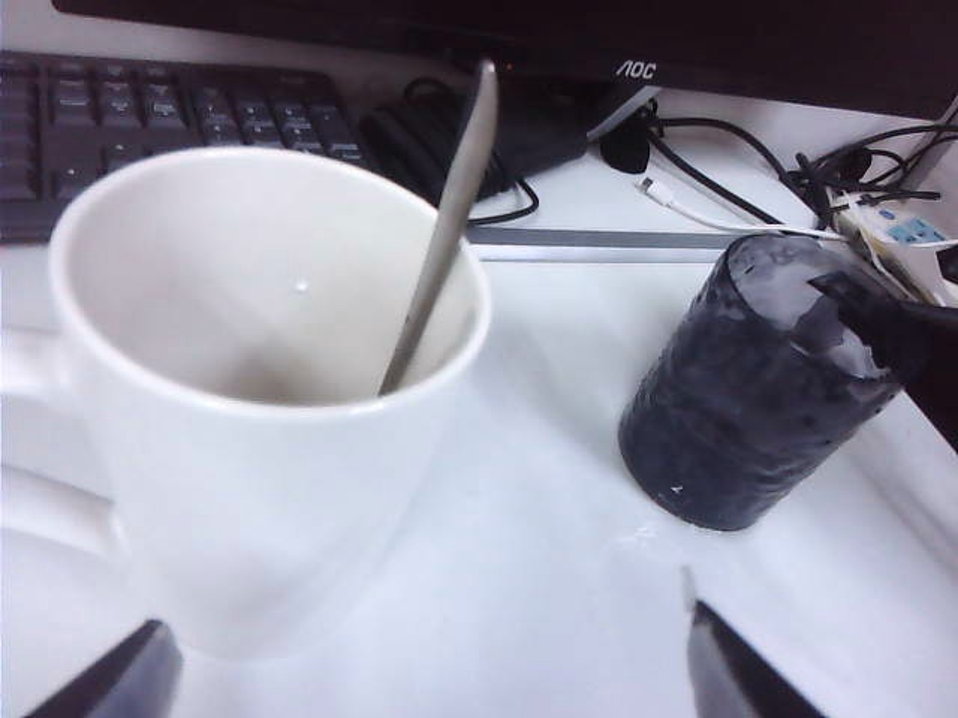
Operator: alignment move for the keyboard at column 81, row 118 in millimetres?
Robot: Left 180 millimetres, then up 25 millimetres
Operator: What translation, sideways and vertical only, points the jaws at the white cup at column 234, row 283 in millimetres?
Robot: Left 59 millimetres, then up 10 millimetres
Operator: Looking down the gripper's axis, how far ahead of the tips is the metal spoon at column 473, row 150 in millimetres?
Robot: 77 millimetres
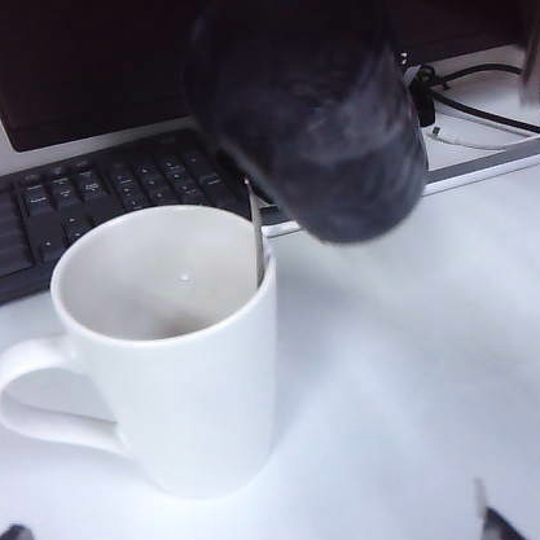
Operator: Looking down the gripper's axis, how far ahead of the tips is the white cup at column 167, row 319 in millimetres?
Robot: 183 millimetres
